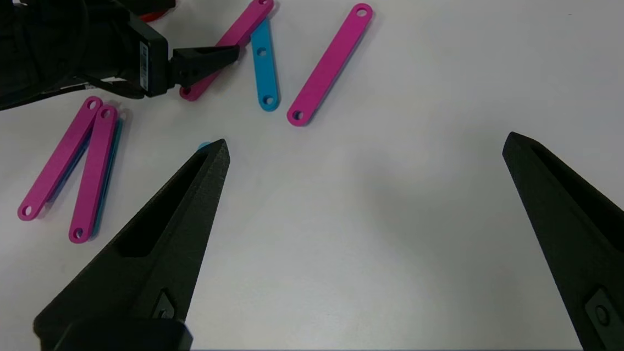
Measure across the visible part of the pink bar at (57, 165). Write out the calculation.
True span: about 12.9 cm
Opposite edges: (23, 220), (99, 98)
Apparent span = sqrt((99 - 23)^2 + (220 - 98)^2) = 144 px
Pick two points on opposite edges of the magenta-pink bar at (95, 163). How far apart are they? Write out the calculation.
True span: about 12.8 cm
Opposite edges: (78, 243), (109, 105)
Apparent span = sqrt((109 - 78)^2 + (243 - 105)^2) = 141 px
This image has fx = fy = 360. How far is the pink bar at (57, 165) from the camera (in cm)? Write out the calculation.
Distance = focal length * true span / apparent span = 360 * 12.9 / 144 = 32.2 cm
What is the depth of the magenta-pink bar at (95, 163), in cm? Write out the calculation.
Distance = focal length * true span / apparent span = 360 * 12.8 / 141 = 32.7 cm
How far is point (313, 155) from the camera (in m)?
0.310
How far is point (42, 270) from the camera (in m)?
0.320
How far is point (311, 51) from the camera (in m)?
0.336
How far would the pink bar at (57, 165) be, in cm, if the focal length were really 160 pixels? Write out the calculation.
Distance = focal length * true span / apparent span = 160 * 12.9 / 144 = 14.3 cm
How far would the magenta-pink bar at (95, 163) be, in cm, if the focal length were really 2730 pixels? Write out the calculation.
Distance = focal length * true span / apparent span = 2730 * 12.8 / 141 = 247.8 cm
